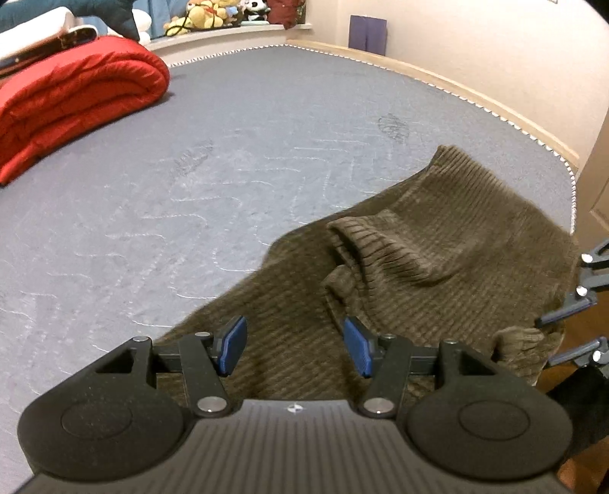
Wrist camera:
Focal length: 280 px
Say how much deeper the surface at 239,388 sits than the surface at 234,445. Give it in centimeters.
Answer: 11.3 cm
What's the distance from my viewpoint to the surface at 180,121? Give it in centimeters.
Answer: 52.4 cm
How far away does the surface at 314,482 sit from the point where this was shot? Give it in centimeters.
Answer: 4.0 cm
Range to the surface at 268,468? Give it in centimeters.
Answer: 4.3 cm
Please verify whether the lens is less than 10 cm from the surface at 216,198.
Answer: no
What is the depth value of the surface at 122,200? Give it in centimeters.
Answer: 34.1 cm
